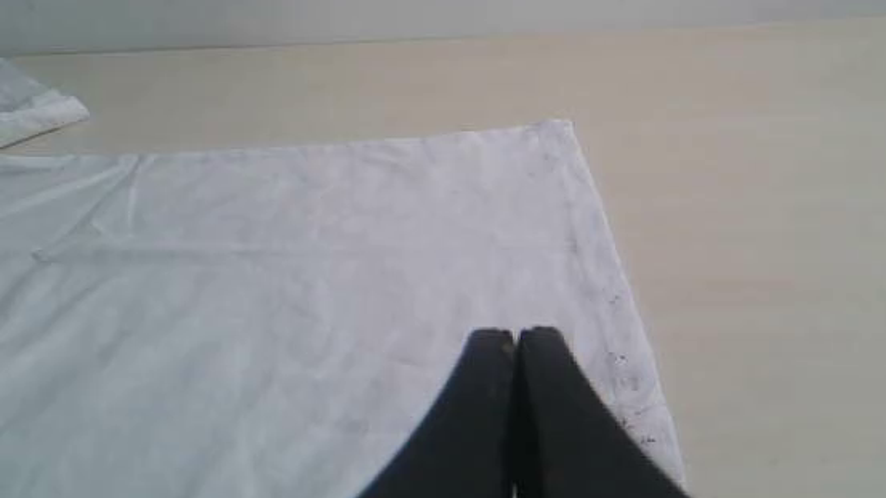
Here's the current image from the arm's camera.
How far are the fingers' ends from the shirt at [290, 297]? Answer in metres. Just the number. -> 0.307
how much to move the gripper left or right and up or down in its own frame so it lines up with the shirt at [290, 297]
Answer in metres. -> left 0.110; down 0.129
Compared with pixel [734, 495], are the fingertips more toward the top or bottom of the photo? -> top
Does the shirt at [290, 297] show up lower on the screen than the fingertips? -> no
